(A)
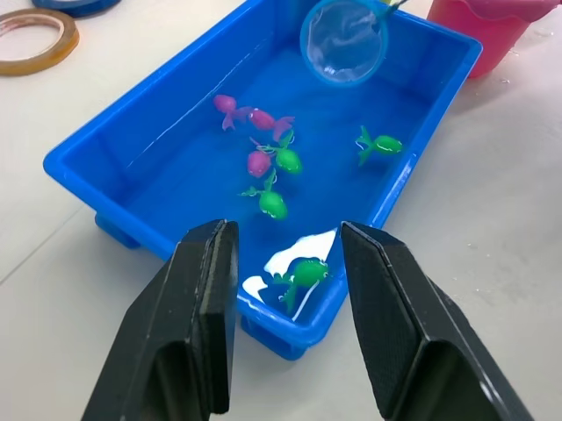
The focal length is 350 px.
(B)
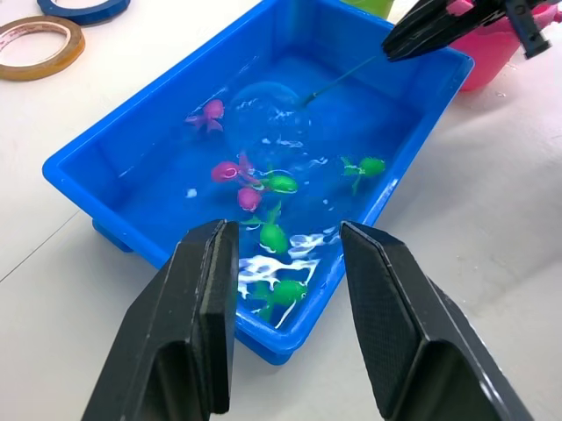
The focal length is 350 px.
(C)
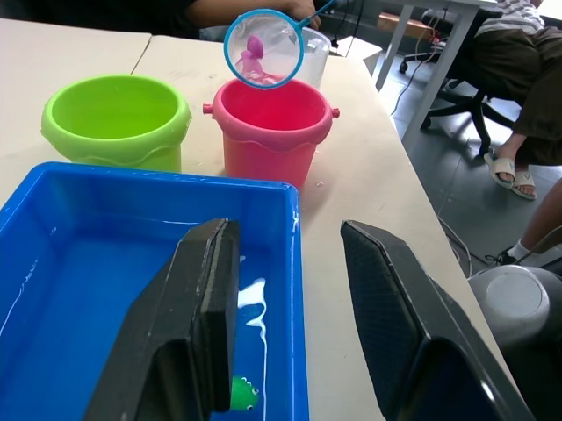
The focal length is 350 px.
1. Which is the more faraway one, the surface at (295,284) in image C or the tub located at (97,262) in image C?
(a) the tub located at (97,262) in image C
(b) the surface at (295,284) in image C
a
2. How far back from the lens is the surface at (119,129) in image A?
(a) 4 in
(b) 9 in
b
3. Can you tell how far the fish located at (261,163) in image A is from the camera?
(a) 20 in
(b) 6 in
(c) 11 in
c
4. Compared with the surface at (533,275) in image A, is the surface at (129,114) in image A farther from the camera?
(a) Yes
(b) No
b
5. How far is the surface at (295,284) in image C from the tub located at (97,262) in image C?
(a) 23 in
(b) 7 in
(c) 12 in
b
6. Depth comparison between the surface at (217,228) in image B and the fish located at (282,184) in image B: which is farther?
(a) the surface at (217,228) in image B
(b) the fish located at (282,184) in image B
b
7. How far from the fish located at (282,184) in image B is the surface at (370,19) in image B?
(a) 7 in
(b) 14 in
a
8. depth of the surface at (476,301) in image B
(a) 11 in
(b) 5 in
a
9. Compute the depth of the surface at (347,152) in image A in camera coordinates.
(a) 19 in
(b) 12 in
b
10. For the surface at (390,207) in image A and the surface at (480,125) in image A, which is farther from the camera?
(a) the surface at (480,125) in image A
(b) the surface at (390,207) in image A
a
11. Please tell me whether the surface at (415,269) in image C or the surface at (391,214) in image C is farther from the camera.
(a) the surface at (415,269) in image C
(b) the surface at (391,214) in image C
b
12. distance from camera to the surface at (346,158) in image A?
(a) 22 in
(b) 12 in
b
